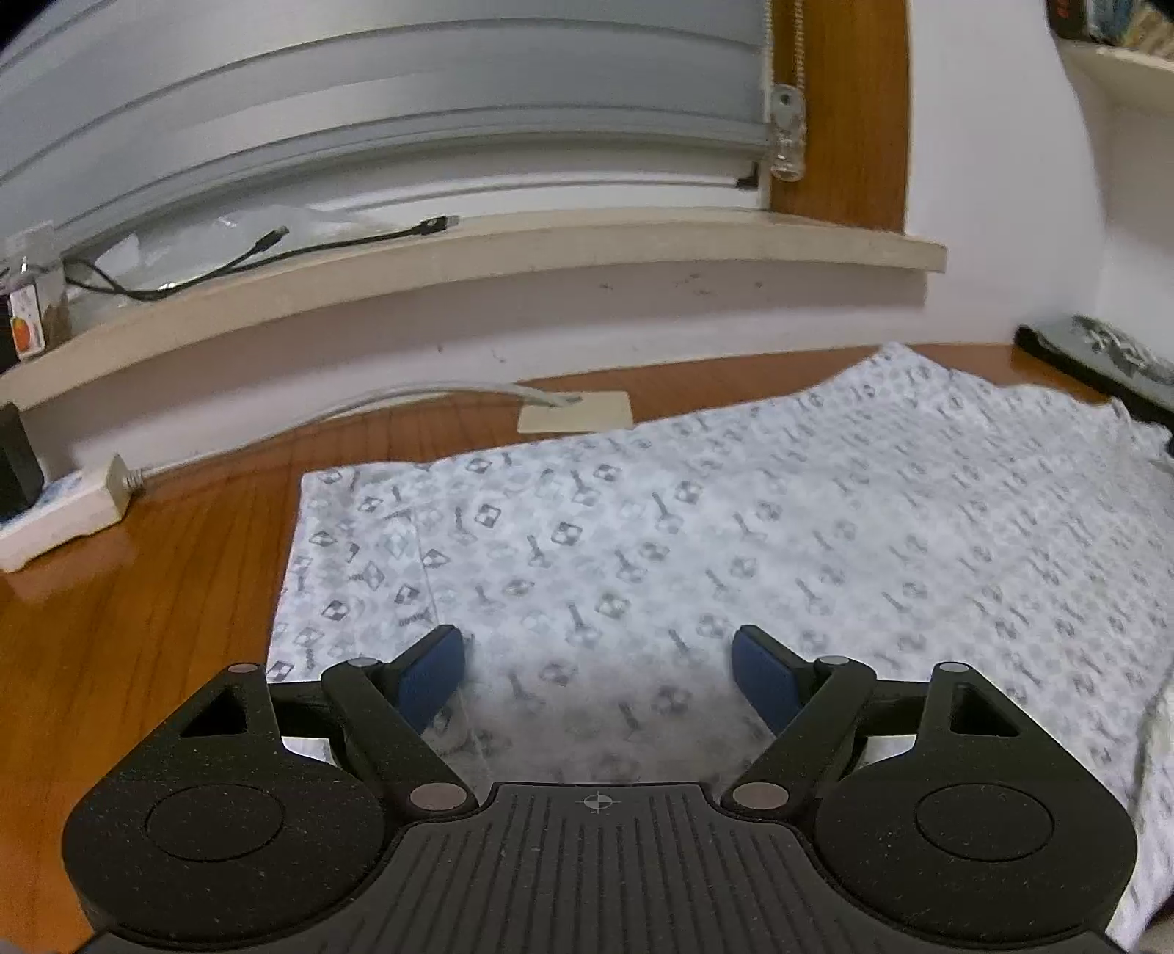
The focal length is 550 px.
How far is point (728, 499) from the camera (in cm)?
24.0
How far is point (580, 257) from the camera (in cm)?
30.1
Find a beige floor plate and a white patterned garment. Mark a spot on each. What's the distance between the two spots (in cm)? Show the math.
Beige floor plate: at (596, 409), depth ≈ 33.6 cm
White patterned garment: at (902, 514), depth ≈ 22.8 cm
Gap in the image plane ≈ 15.5 cm
Depth gap = 33.6 − 22.8 = 10.8 cm
Straight-line distance = √(gap in the image plane² + depth gap²) = √(15.5² + 10.8²) = 18.9 cm
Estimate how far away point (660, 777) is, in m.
0.136
